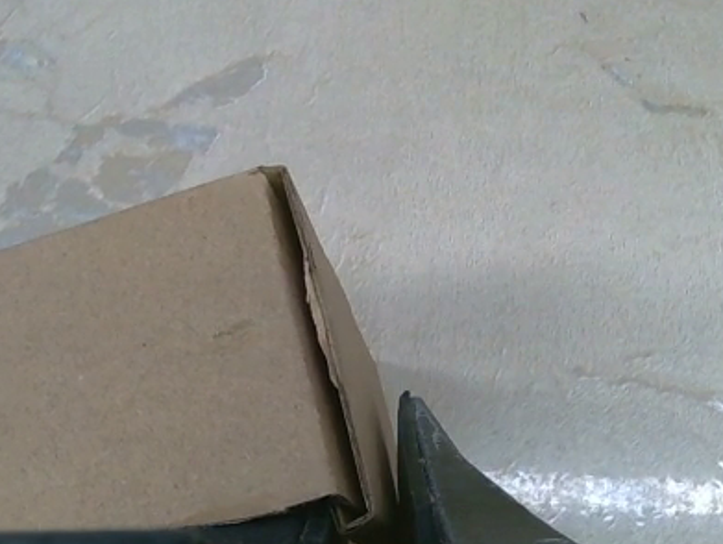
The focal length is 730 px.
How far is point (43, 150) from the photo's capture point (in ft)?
0.77

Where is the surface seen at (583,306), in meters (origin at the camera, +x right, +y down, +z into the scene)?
(0.056, 0.009, 0.181)

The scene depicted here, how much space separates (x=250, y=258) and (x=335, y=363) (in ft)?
0.06

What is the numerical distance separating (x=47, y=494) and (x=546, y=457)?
115mm

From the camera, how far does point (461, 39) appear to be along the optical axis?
0.22 meters

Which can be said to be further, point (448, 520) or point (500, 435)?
point (500, 435)

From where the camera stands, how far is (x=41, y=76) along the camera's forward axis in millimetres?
247

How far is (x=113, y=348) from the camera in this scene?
9.5cm

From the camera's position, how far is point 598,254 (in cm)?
18.6

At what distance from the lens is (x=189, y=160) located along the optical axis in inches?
8.72

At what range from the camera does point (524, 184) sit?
199mm

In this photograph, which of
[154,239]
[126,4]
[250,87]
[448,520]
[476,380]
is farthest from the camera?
[126,4]

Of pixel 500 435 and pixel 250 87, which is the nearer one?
pixel 500 435

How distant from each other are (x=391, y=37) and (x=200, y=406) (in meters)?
0.17

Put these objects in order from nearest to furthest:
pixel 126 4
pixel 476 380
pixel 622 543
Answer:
1. pixel 622 543
2. pixel 476 380
3. pixel 126 4

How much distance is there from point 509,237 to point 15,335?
0.421 feet

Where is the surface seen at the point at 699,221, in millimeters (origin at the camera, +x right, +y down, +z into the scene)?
(87, -13, 185)

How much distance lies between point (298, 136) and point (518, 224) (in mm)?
70

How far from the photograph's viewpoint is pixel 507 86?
0.699 ft

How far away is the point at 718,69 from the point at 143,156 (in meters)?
0.17

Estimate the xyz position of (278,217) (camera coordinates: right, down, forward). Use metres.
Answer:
(-0.011, -0.007, 0.101)

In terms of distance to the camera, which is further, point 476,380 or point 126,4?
point 126,4

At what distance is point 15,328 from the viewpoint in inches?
3.92
